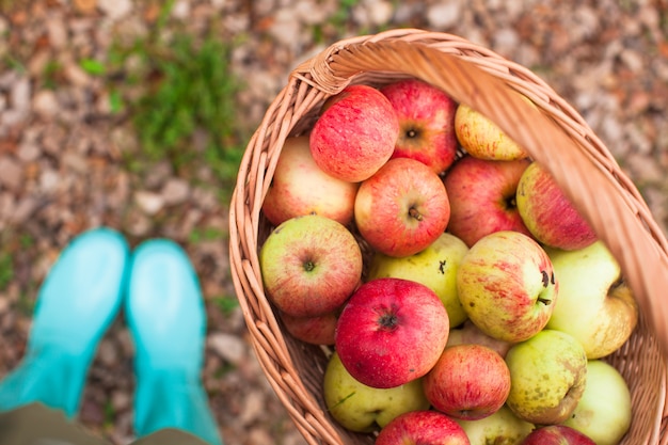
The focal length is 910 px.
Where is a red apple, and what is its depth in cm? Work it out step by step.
Pixel: (391, 332)
Edges: (346, 367), (438, 297)
Span in the image = √((438 − 346)² + (367 − 297)²) = 116 px
Physical span ≈ 6.9 cm
Distance from the camera = focal length × physical span ÷ span in the image = 910 × 6.9 ÷ 116 = 54.1 cm
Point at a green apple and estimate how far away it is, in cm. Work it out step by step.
Pixel: (592, 299)
Edges: (575, 250), (610, 352)
Span in the image = √((610 − 575)² + (352 − 250)²) = 108 px
Physical span ≈ 7.2 cm
Distance from the camera = focal length × physical span ÷ span in the image = 910 × 7.2 ÷ 108 = 60.7 cm
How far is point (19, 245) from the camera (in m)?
0.786
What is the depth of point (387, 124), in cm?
58.1
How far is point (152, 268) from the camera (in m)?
0.802
